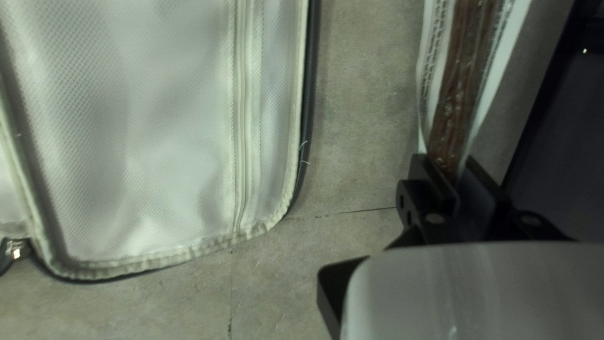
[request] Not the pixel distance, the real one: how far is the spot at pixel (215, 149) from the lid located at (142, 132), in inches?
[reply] 1.9 inches
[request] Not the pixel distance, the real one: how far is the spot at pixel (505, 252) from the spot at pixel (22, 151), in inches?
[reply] 8.5 inches
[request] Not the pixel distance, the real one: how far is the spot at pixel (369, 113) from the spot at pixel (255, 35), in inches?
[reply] 4.7 inches
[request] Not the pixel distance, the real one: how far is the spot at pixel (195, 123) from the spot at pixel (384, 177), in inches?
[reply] 7.4 inches
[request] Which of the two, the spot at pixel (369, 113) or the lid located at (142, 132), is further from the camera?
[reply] the spot at pixel (369, 113)
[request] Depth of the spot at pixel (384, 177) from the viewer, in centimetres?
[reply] 32.6 centimetres
